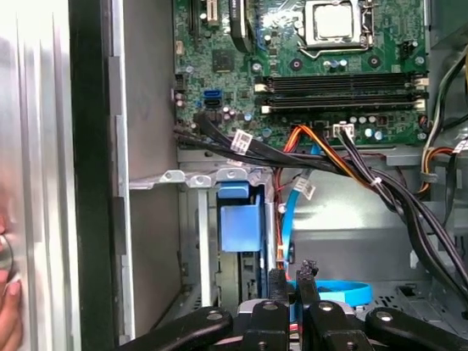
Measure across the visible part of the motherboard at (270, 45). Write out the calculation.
True size ≈ 24.4 cm
Opposite edges: (175, 45), (425, 45)
Size in pixels = 425 - 175 = 250 px
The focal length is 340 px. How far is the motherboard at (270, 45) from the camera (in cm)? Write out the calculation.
Depth = focal length × true size / size in pixels = 340 × 24.4 / 250 = 33.2 cm
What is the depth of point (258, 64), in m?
0.328
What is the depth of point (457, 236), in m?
0.324
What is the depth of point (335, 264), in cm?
34.5
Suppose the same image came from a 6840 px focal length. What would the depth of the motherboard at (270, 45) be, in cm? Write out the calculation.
Depth = focal length × true size / size in pixels = 6840 × 24.4 / 250 = 667.6 cm
